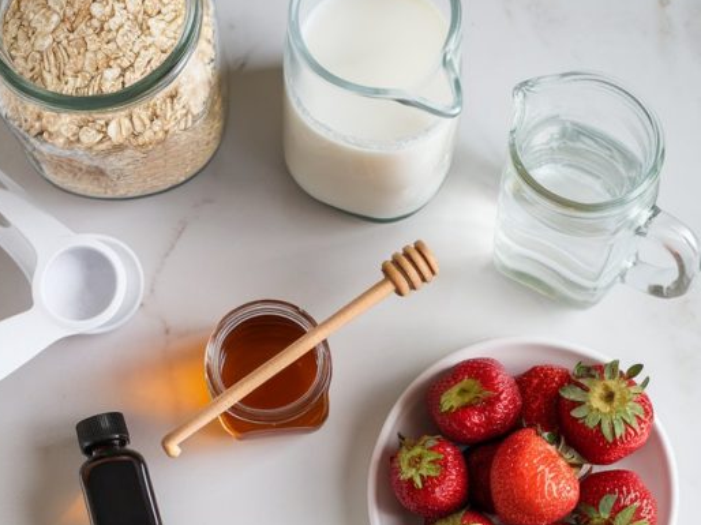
Could you estimate how far the wooden honey dipper is from the camera (millimeters)? Number only.
897

If you measured the wooden honey dipper with a tape, what would you get along its longest side (millimeters)? Number only.
152

What is the depth value of the glass jar of oats at [104, 53] (millimeters)? Number only.
855

